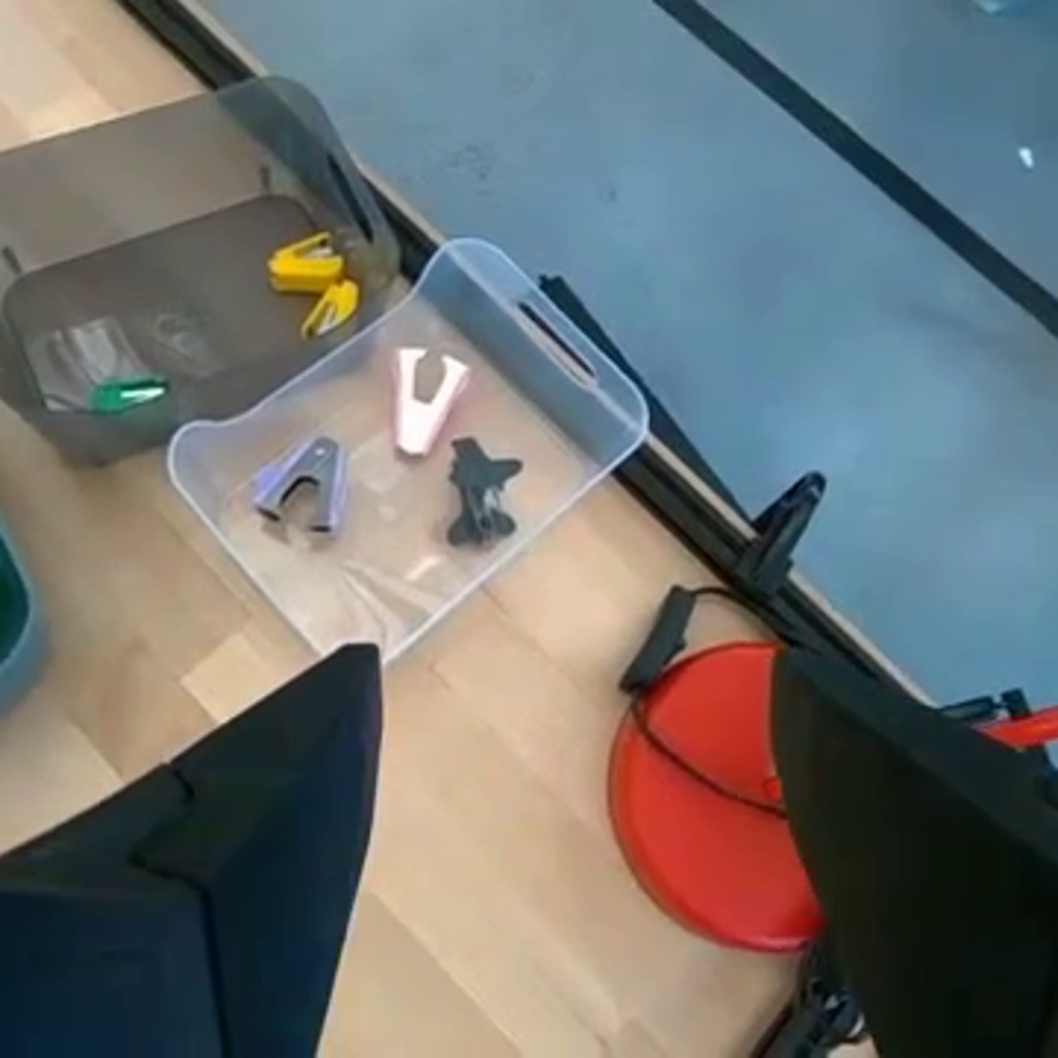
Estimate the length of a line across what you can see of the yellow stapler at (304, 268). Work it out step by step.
Actual size ≈ 3.9 cm
Opposite edges: (271, 282), (336, 256)
Size in the image = sqrt((336 - 271)^2 + (282 - 256)^2) = 70 px
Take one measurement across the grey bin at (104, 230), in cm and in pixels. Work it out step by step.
Actual size ≈ 16.6 cm
Opposite edges: (117, 120), (228, 417)
Size in the image = sqrt((228 - 117)^2 + (417 - 120)^2) = 317 px
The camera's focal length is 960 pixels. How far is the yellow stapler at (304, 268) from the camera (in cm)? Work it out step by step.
Distance = focal length * actual size / size in the image = 960 * 3.9 / 70 = 53.5 cm
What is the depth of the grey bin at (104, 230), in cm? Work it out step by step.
Distance = focal length * actual size / size in the image = 960 * 16.6 / 317 = 50.3 cm
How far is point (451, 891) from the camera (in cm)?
44.7
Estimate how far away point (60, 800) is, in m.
0.43
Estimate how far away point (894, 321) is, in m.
1.70
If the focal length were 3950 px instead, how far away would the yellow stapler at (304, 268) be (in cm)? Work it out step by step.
Distance = focal length * actual size / size in the image = 3950 * 3.9 / 70 = 220.1 cm
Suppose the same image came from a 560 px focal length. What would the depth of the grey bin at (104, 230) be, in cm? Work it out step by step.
Distance = focal length * actual size / size in the image = 560 * 16.6 / 317 = 29.3 cm
